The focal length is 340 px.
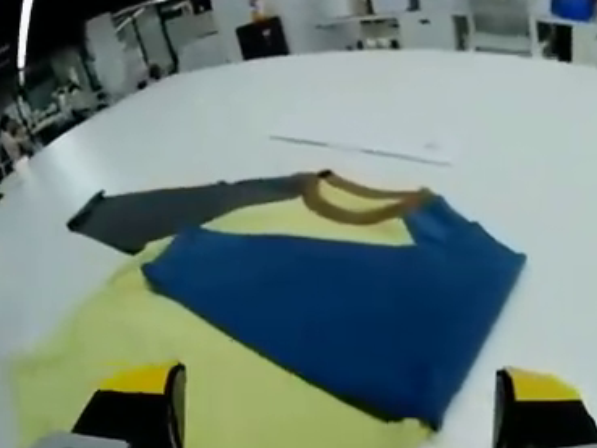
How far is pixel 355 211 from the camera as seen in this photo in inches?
12.60

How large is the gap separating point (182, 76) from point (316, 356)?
1.75m

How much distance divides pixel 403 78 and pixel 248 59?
2378 mm

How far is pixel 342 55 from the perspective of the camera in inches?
38.61

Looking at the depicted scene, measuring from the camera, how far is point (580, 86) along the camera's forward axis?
457 mm

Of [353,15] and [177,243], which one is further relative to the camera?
[353,15]

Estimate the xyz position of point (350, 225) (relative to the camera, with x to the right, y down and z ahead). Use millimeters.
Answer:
(46, 2, 305)

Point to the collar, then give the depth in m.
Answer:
(363,194), 0.338 m

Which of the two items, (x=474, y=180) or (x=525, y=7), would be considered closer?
(x=474, y=180)

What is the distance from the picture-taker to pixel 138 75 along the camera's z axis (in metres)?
4.91

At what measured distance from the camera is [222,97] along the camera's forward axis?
2.865 feet

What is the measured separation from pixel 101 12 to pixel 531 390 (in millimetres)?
6188

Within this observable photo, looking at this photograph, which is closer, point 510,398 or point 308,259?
point 510,398

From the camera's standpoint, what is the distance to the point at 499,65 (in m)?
0.62

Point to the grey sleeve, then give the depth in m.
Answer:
[173, 214], 0.411 m

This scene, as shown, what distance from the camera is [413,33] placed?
6.389 ft

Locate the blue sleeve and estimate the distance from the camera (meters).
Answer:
(343, 306), 0.234 meters

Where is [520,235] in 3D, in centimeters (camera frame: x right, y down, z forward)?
(18.2, 1.1, 24.1)

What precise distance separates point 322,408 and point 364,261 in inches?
4.78

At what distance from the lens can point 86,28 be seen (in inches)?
159.54
